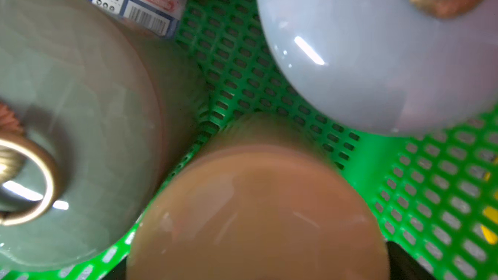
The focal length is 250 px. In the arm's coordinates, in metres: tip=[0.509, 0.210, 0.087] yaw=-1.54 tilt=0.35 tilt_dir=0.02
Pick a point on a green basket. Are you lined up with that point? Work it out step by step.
Green basket: pixel (489, 188)
Spot straight below the gripper: (264, 259)
Gap right in the image: about 0.089 m
Gap up in the image: about 0.024 m
Image right, in the arm's axes = (cos(yaw), sin(yaw)) = (cos(-1.54), sin(-1.54)) = (0.031, -1.000)
Image up, in the arm's axes = (-sin(yaw), cos(yaw)) = (1.000, 0.031)
Move = gap right * image right + gap up * image up = 0.089 * (0.031, -1.000) + 0.024 * (1.000, 0.031) = (0.027, -0.088) m
New position = tip + move = (0.509, 0.210) + (0.027, -0.088) = (0.536, 0.122) m
Length of the move = sqrt(0.027^2 + (-0.088)^2) = 0.092 m
Lined up (within 0.02 m)? 0.092 >= 0.02, so no
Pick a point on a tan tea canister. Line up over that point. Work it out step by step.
Tan tea canister: pixel (257, 226)
Spot straight below the gripper: (264, 259)
Gap right in the image: about -0.001 m
Gap up in the image: about 0.027 m
Image right, in the arm's axes = (cos(yaw), sin(yaw)) = (cos(-1.54), sin(-1.54)) = (0.031, -1.000)
Image up, in the arm's axes = (-sin(yaw), cos(yaw)) = (1.000, 0.031)
Move = gap right * image right + gap up * image up = -0.001 * (0.031, -1.000) + 0.027 * (1.000, 0.031) = (0.027, 0.002) m
New position = tip + move = (0.509, 0.210) + (0.027, 0.002) = (0.536, 0.212) m
Length of the move = sqrt(0.027^2 + 0.002^2) = 0.027 m
Lined up before moving (within 0.02 m)? 0.027 >= 0.02, so no
